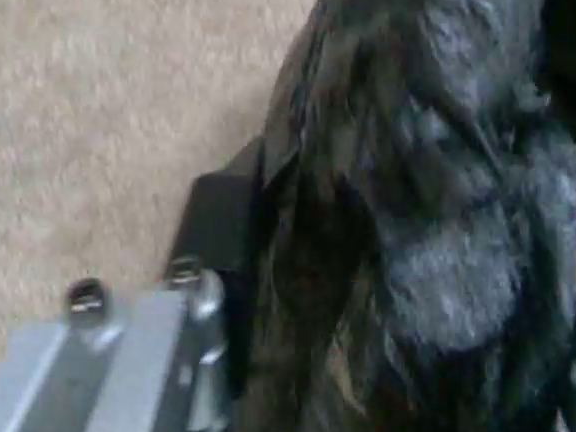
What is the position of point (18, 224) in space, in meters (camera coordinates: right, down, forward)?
(-0.149, 0.003, 0.273)

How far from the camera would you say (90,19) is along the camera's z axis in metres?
0.307

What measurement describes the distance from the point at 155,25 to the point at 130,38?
0.018 m

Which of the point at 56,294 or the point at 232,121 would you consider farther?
the point at 232,121

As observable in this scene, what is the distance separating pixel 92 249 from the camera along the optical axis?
28.5 centimetres

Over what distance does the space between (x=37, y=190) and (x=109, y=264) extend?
0.167 feet

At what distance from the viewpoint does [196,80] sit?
327mm

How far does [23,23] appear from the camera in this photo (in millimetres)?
291

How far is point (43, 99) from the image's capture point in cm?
28.8

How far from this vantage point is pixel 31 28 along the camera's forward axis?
29.2 centimetres

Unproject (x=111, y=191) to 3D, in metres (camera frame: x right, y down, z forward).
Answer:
(-0.106, -0.011, 0.294)

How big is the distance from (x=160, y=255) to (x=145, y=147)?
0.052 meters

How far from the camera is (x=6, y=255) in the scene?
10.55 inches

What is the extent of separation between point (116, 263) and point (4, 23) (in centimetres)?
12.7

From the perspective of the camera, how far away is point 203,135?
1.056ft

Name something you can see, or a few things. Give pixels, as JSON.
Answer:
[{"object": "black bag", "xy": [434, 132]}]
